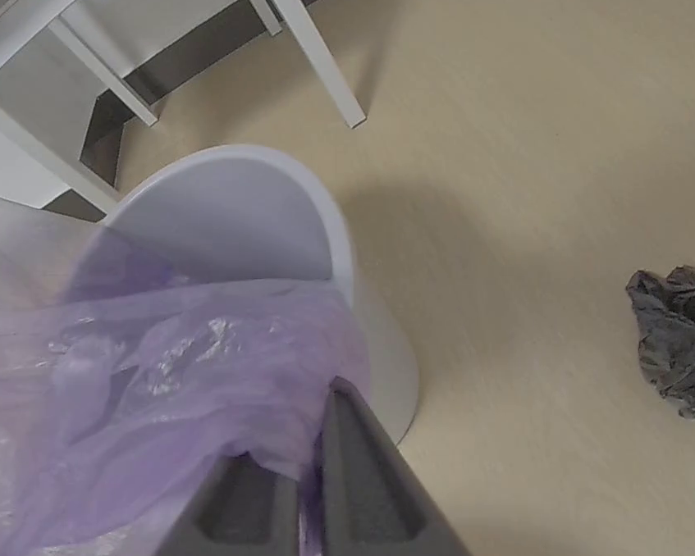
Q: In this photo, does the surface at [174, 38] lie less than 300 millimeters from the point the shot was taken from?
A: No.
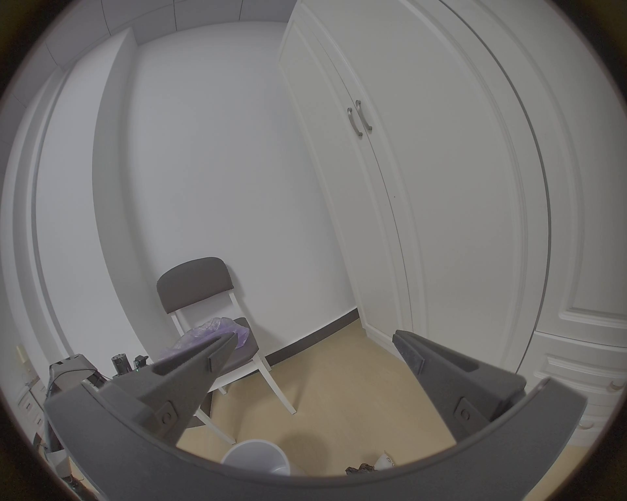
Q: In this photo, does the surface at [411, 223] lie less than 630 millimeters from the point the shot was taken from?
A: Yes.
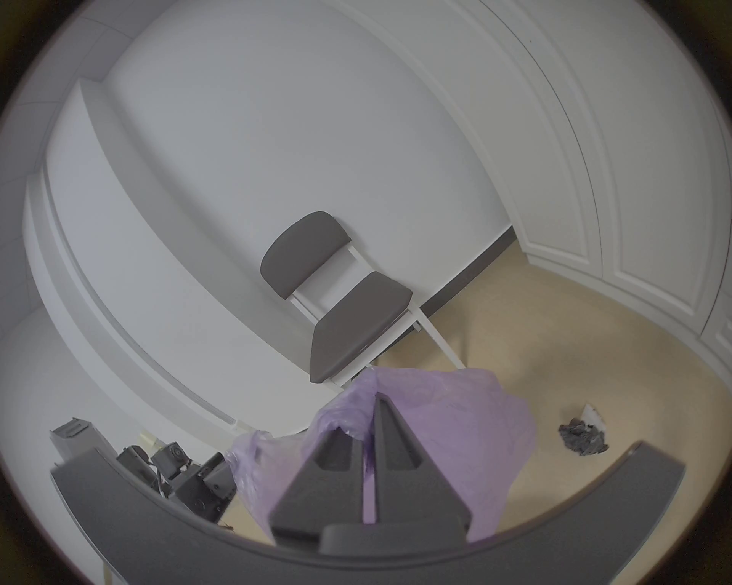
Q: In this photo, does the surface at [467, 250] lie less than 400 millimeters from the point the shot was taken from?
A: No.
